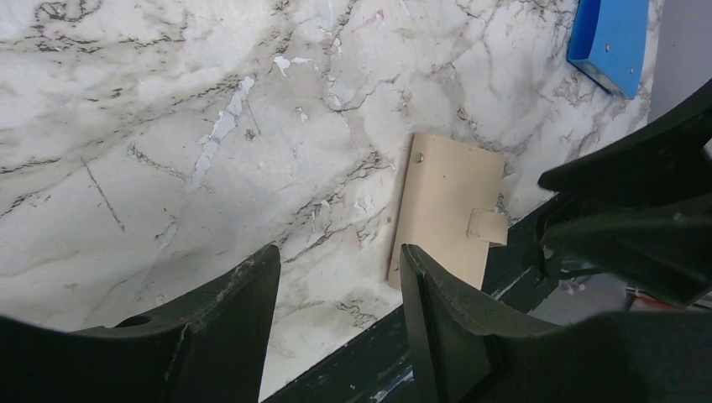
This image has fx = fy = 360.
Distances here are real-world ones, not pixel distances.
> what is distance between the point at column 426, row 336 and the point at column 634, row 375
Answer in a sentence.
They're about 71 millimetres apart.
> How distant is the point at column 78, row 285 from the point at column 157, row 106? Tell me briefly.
Estimated: 77 millimetres.
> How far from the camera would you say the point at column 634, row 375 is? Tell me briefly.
Depth: 32 millimetres.
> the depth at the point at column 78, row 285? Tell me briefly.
Roughly 140 millimetres.
